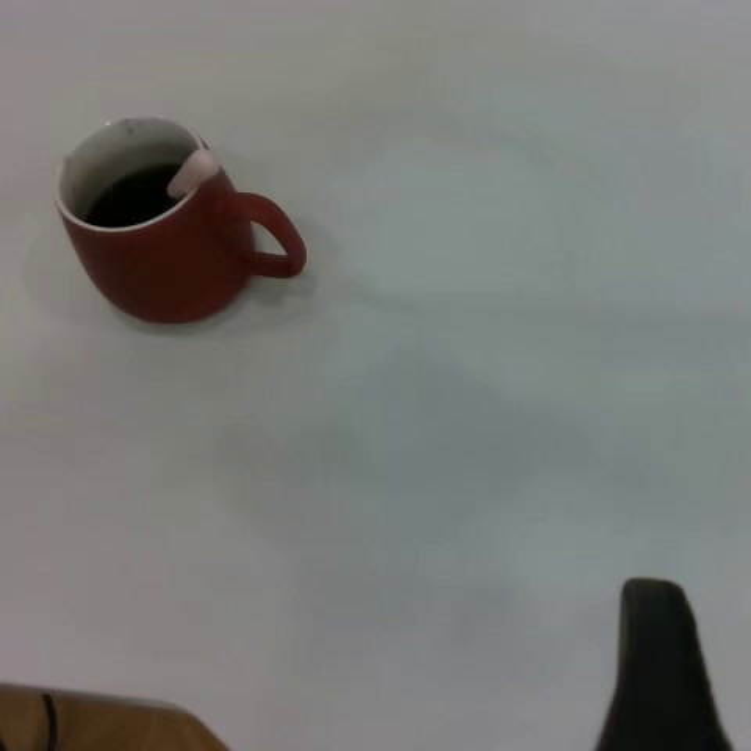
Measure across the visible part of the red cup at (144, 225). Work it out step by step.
True span ≈ 9.0 cm
Edges: (79, 257), (231, 185)
Span in pixels = √((231 - 79)² + (257 - 185)²) = 168 px
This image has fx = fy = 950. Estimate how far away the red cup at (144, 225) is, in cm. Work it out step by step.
Depth = focal length × true span / span in pixels = 950 × 9.0 / 168 = 50.9 cm
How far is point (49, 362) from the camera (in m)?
0.556
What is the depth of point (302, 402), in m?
0.541
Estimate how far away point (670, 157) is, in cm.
62.6
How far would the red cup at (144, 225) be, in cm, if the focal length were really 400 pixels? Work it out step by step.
Depth = focal length × true span / span in pixels = 400 × 9.0 / 168 = 21.4 cm
